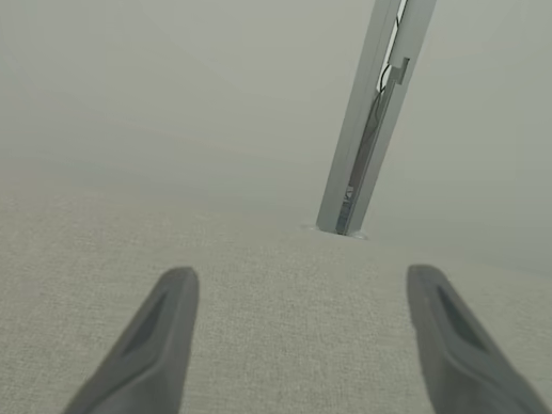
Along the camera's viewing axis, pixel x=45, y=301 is 11.6 inches out.
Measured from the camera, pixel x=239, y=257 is 15.1 inches away.
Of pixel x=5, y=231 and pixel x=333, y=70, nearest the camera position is pixel x=5, y=231.
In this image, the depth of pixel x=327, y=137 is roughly 28.3 inches.
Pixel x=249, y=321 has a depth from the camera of 12.2 inches.
